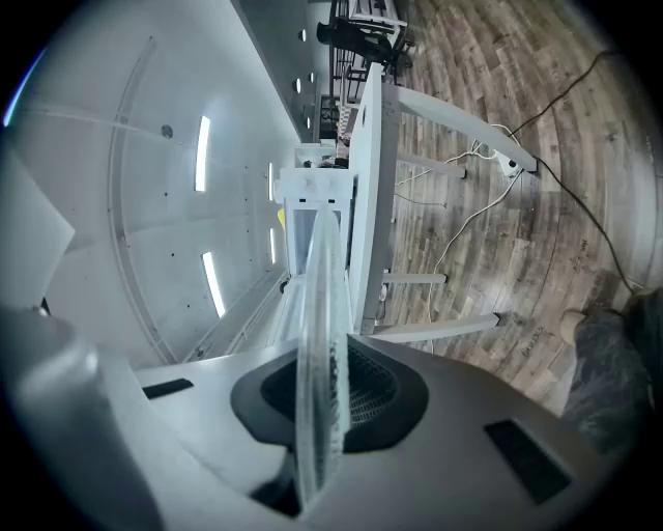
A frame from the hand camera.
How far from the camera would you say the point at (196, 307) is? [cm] Around 234 cm.
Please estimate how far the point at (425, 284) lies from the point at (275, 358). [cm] About 140 cm.
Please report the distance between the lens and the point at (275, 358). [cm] Approximately 7 cm.
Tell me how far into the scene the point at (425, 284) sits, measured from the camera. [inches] 48 in or so.
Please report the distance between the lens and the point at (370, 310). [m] Approximately 0.47 m.
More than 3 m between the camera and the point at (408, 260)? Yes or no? No.
